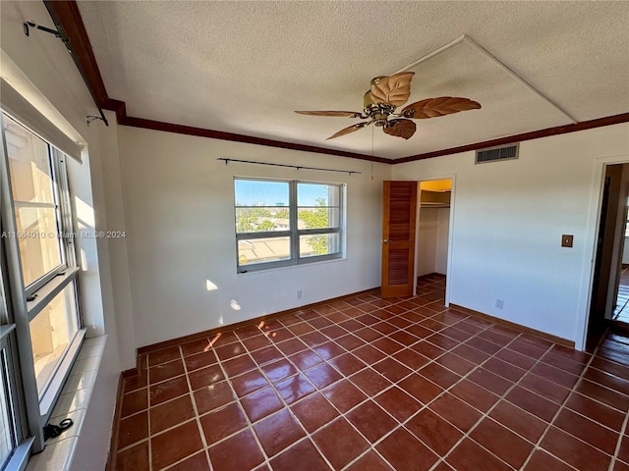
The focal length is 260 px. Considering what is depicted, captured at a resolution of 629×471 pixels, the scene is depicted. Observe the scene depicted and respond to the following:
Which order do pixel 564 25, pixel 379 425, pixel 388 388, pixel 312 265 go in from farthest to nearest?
pixel 312 265 → pixel 388 388 → pixel 379 425 → pixel 564 25

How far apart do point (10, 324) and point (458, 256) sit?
13.7 feet

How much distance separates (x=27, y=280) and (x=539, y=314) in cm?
426

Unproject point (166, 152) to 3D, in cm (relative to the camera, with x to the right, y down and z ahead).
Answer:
(-149, -83, 262)

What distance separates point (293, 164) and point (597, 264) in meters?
3.87

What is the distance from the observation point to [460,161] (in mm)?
3590

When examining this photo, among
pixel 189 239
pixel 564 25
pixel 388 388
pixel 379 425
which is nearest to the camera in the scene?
pixel 564 25

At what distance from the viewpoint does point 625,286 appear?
4.61 metres

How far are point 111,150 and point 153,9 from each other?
1.40 m

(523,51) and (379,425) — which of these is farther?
(379,425)

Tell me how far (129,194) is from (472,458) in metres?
3.30

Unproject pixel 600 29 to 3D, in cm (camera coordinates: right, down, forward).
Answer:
(140, -101, 128)

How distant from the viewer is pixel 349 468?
1.47 meters

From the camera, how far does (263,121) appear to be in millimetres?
2537

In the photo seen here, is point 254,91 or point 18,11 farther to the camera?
point 254,91

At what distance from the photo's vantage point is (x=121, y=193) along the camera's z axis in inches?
86.7

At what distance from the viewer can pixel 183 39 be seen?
1.35 metres

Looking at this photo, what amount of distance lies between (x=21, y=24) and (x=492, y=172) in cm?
402

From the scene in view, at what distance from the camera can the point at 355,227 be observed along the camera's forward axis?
4.16 m

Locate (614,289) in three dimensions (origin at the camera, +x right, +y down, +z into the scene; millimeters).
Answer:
(3755, 682, 3256)

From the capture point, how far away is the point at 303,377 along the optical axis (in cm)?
226

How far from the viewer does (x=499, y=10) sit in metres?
1.15

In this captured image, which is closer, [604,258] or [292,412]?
[292,412]
